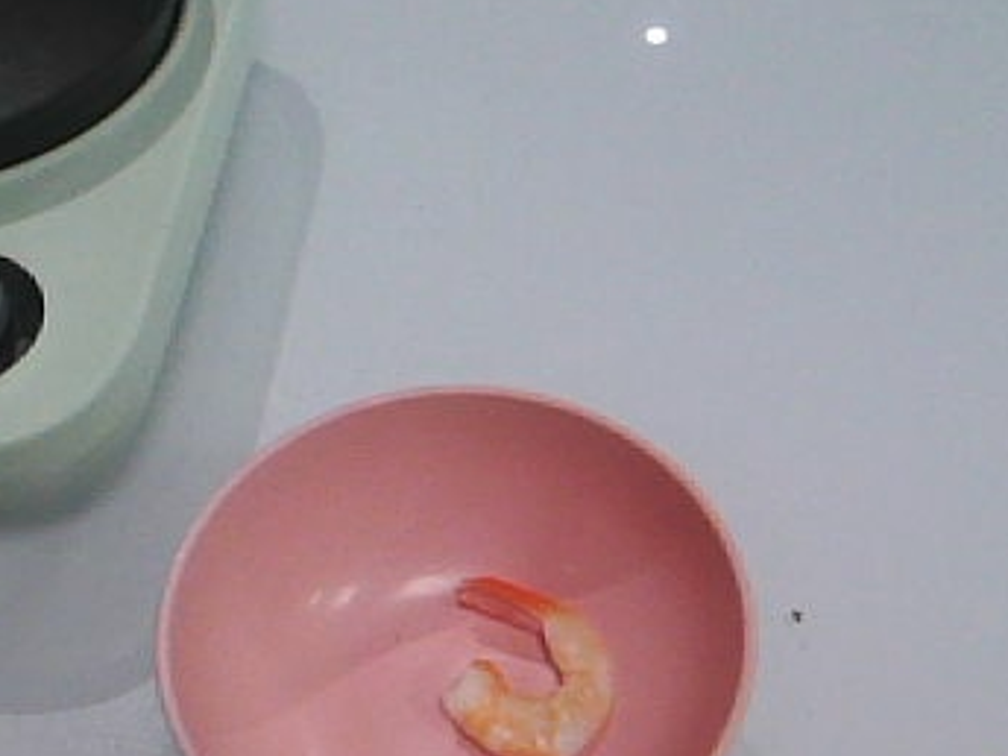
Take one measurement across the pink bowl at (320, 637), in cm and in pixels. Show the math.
Actual size: about 13.2 cm
Edges: (159, 646), (751, 646)
Size in the image = 751 - 159 = 592 px
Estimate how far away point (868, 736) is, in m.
0.37
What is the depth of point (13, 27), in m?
0.46
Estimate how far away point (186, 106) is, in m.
0.43
